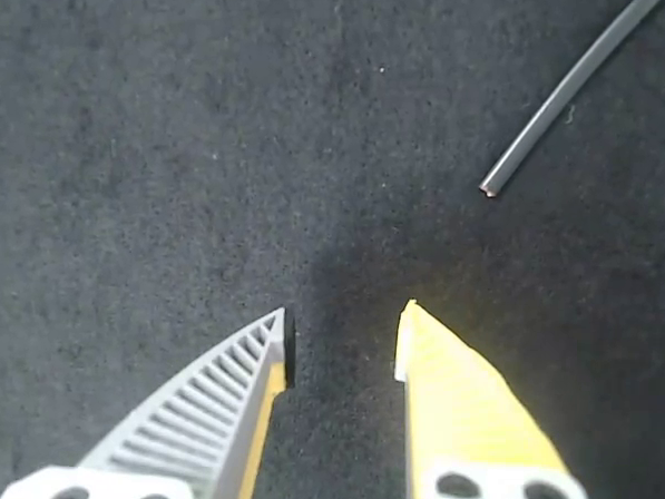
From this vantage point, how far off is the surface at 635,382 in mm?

134mm.

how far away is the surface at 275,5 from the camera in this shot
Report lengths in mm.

122mm.

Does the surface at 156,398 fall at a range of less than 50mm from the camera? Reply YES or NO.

NO.

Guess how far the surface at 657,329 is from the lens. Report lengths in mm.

131mm.

